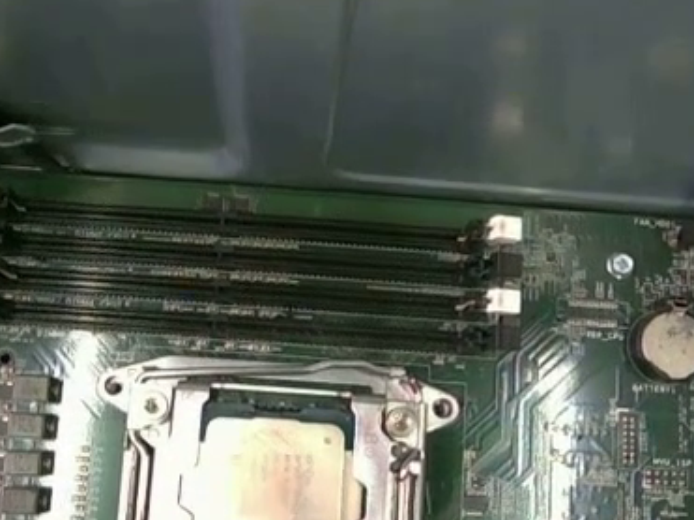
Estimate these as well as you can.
(1) How far back from the lens is point (468,457)? Use cm. Format: JSON
Solution: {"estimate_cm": 21.0}
(2) Straight-line distance, point (571,461) to point (53,275)? Use cm. Format: JSON
Solution: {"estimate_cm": 15.8}
(3) How far does the camera sit from point (290,277)? Use cm. Format: JSON
Solution: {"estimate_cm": 21.8}
